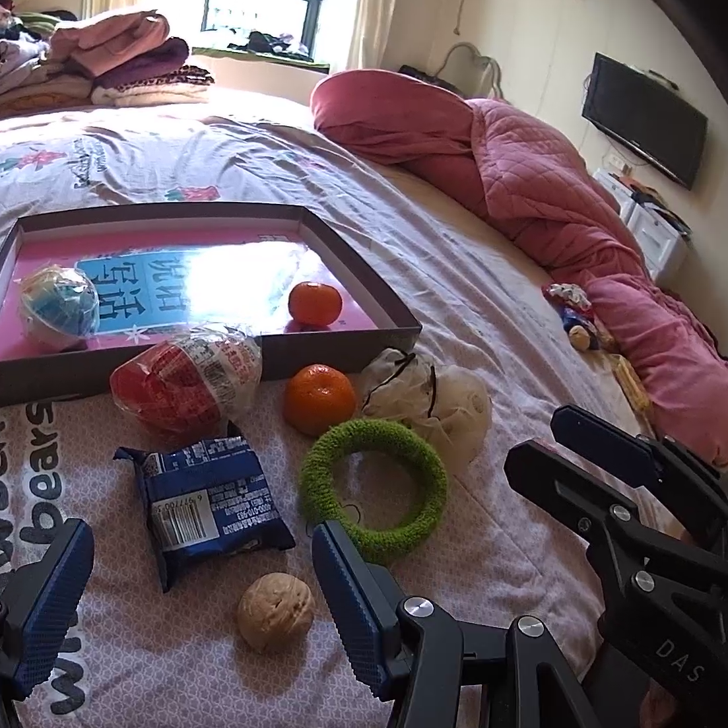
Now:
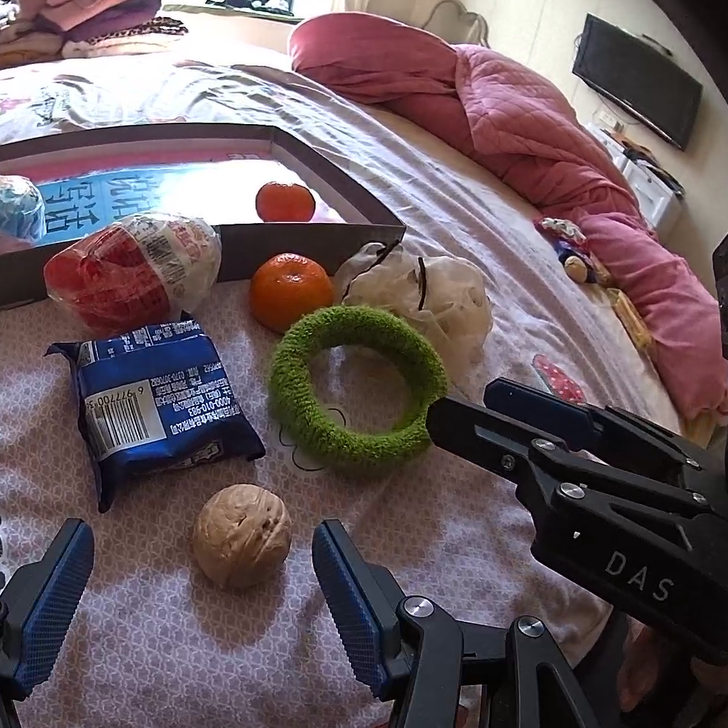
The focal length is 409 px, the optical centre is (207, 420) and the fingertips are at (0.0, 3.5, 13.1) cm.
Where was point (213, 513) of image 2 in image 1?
[255, 597]
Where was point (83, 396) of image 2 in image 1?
[151, 500]
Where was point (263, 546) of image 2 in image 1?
[294, 622]
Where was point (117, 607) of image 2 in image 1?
[177, 667]
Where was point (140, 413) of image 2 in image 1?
[199, 516]
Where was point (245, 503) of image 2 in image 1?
[281, 590]
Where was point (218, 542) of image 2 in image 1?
[259, 619]
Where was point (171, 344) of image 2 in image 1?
[224, 458]
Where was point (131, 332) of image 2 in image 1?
[191, 446]
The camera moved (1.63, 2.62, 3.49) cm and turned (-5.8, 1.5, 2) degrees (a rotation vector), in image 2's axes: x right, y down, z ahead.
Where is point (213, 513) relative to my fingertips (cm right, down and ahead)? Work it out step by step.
In image 1: (255, 597)
Lens distortion: too large to triangulate
Estimated depth: about 12.9 cm
Right of the camera = (x - centre x) * depth / focal length = (213 - 207) * 12.9 / 409 = 0.2 cm
Down from the camera = (y - centre y) * depth / focal length = (513 - 420) * 12.9 / 409 = 2.9 cm
From the fingertips = (right, down, depth) - fingertips = (0.2, 2.9, 12.9) - (0.0, 3.5, 13.1) = (0.2, -0.6, -0.2) cm
If I closed now, would that point be between the fingertips? yes
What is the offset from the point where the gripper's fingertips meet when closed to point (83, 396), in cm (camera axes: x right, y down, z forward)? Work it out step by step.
In image 1: (151, 500)
Lens distortion: small
Corrected for the turn = (151, 500) rotated by (5.8, -1.5, -2) degrees = (143, 460)
Disparity in y = 460 - 396 = 64 px
Pixels from centre = 460 - 420 = 40 px
Depth = (focal length * move down - pixels from centre * move ahead) / disparity = (409 * 2.62 - 40 * 3.49) / 64 = (1071.58 - 139.6) / 64 = 931.98 / 64 = 14.6 cm
Right of the camera = (x - centre x) * depth / focal length = (83 - 207) * 14.6 / 409 = -4.4 cm
Down from the camera = (y - centre y) * depth / focal length = (396 - 420) * 14.6 / 409 = -0.9 cm
From the fingertips = (right, down, depth) - fingertips = (-4.4, -0.9, 14.6) - (0.0, 3.5, 13.1) = (-4.4, -4.4, 1.5) cm
If I closed now, would that point be between the fingertips? no
